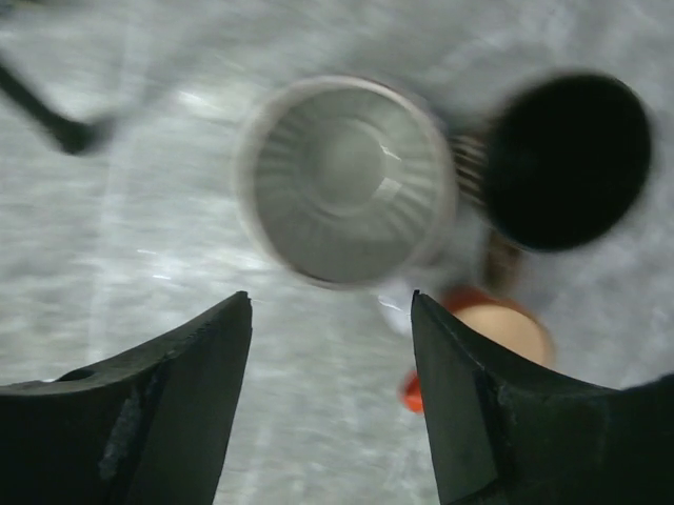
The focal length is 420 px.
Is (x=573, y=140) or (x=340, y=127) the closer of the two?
(x=573, y=140)

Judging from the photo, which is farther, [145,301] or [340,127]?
[145,301]

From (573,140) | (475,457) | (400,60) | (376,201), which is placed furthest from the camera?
(376,201)

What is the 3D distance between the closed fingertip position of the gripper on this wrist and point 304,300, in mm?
116

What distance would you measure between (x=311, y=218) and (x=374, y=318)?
7.9cm

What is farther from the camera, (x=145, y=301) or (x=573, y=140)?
(x=145, y=301)

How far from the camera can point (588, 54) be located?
0.714 feet

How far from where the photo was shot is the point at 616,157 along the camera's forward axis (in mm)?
149

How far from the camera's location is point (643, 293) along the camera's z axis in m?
0.256

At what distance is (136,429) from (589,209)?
0.527 feet

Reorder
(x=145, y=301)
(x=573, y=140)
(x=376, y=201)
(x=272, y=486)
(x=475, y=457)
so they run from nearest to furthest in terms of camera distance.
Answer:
(x=475, y=457), (x=573, y=140), (x=376, y=201), (x=145, y=301), (x=272, y=486)

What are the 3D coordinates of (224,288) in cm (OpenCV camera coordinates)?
(-7.6, 2.4, 26.2)

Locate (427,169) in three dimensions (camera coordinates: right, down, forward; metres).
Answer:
(0.047, -0.046, 0.237)

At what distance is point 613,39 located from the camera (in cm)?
21.5

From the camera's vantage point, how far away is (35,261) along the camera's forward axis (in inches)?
10.20

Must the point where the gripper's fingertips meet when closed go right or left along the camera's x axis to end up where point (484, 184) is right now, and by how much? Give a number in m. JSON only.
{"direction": "right", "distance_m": 0.054}

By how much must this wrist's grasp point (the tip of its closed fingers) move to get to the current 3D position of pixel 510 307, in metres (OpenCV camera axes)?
(0.086, 0.010, 0.054)

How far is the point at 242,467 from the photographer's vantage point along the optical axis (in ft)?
0.996

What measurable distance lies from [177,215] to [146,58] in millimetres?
87

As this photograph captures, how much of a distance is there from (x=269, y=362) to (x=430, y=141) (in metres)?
0.174

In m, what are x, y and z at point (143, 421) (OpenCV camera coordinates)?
(-0.036, 0.031, 0.074)

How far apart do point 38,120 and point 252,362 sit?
18.6 centimetres

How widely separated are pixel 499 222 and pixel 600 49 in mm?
140

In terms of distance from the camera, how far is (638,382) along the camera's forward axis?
275 millimetres

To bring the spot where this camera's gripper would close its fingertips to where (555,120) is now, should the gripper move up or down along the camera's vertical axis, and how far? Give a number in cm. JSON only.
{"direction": "up", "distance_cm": 6.5}

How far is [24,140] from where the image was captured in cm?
23.7

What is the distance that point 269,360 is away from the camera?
276 millimetres
